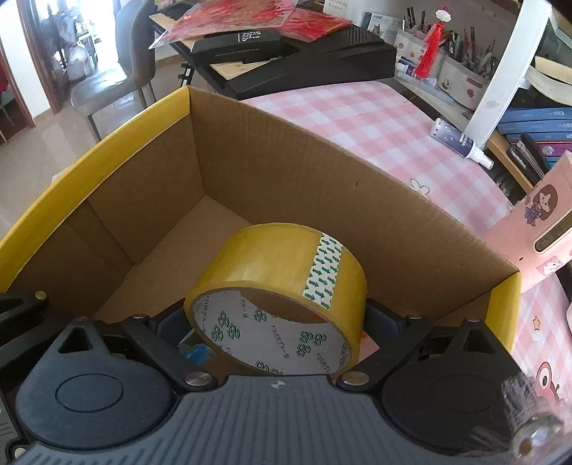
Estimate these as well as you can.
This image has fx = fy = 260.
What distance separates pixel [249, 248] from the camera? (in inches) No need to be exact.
4
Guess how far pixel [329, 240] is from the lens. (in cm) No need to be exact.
11
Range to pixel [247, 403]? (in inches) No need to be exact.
2
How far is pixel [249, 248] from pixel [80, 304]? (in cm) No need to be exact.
15
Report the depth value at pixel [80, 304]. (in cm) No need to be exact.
16
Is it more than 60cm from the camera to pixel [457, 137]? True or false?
false
